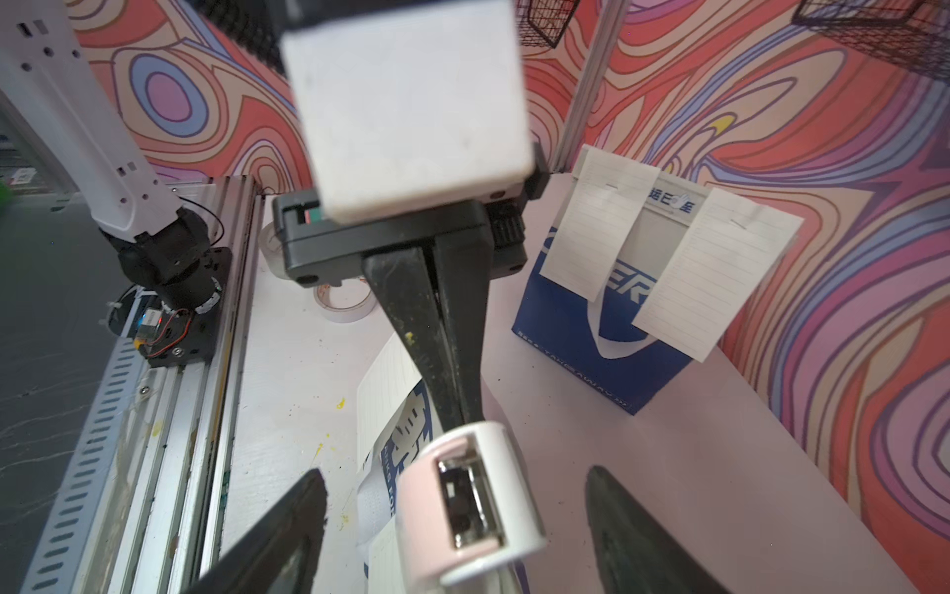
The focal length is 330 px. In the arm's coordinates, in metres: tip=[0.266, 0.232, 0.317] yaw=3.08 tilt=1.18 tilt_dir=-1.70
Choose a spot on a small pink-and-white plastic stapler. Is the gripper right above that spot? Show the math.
Small pink-and-white plastic stapler: at (468, 503)
Where the gripper would land: (461, 486)
Error right in the image ≈ 0.001 m
Error up in the image ≈ -0.006 m
Image right, in the arm's axes = (cos(yaw), sin(yaw)) = (cos(3.08), sin(3.08)) = (-0.998, 0.062)
Image up, in the arm's axes = (-sin(yaw), cos(yaw)) = (-0.062, -0.998)
Move = error right × image right + error up × image up = 0.001 × (-0.998, 0.062) + (-0.006) × (-0.062, -0.998) = (-0.001, 0.006) m
Target = tip + move = (0.266, 0.232) + (-0.001, 0.006) = (0.265, 0.238) m
Distance to move = √((-0.001)² + 0.006²) = 0.006 m
Lined up (within 0.02 m)? 0.006 < 0.02, so yes
